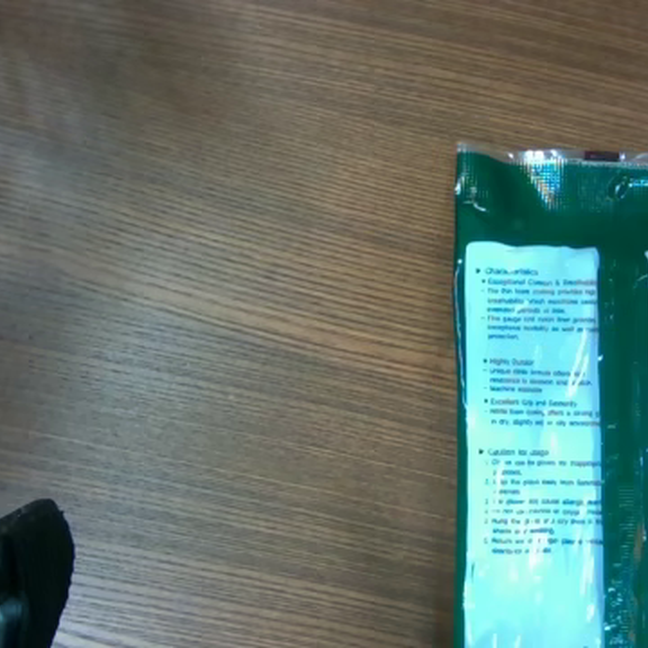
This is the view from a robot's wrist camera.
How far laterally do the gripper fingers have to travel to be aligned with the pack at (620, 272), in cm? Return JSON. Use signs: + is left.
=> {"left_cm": -9.8}
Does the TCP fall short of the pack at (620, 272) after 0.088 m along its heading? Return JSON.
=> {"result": true}
